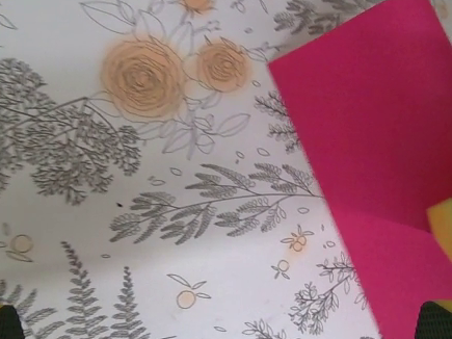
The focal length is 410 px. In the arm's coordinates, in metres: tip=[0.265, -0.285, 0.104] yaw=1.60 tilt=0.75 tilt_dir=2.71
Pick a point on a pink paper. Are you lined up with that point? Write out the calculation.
Pink paper: pixel (397, 137)
Where the gripper would land if lowered straight down: (138, 292)
Gap right in the image ≈ 0.114 m
Gap up in the image ≈ 0.069 m
Image right, in the arm's axes = (cos(yaw), sin(yaw)) = (cos(1.60), sin(1.60)) = (-0.029, 1.000)
Image up, in the arm's axes = (-sin(yaw), cos(yaw)) = (-1.000, -0.029)
Move = gap right × image right + gap up × image up = 0.114 × (-0.029, 1.000) + 0.069 × (-1.000, -0.029) = (-0.072, 0.112) m
New position = tip + move = (0.265, -0.285) + (-0.072, 0.112) = (0.193, -0.173) m
Distance to move = √((-0.072)² + 0.112²) = 0.133 m
Lined up (within 0.02 m)? 0.133 ≥ 0.02, so no
